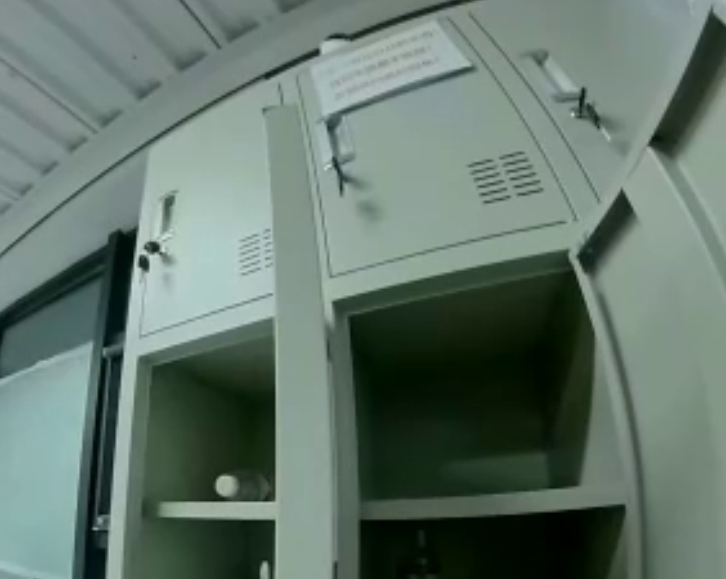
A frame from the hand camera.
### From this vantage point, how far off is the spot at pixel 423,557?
58.3 centimeters

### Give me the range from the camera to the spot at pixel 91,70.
143.2 centimeters

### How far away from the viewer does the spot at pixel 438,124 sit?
52.7 centimeters

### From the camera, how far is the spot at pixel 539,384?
71.5 centimeters

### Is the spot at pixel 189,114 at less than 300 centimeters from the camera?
yes

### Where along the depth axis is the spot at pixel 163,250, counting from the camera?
57.1 centimeters

